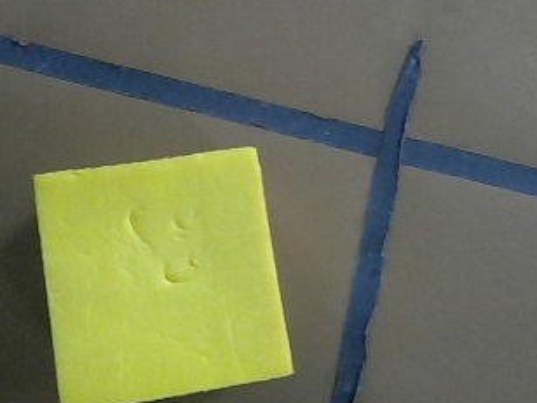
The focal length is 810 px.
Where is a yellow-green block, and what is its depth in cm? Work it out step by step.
Position in the image: (157, 245)
Opposite edges: (140, 163), (178, 392)
Size in the image = √((178 - 140)² + (392 - 163)²) = 232 px
Physical size ≈ 5.9 cm
Distance from the camera = focal length × physical size / size in the image = 810 × 5.9 / 232 = 20.6 cm
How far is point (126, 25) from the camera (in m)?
0.282
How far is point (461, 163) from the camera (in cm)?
28.5
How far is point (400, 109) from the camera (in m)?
0.286
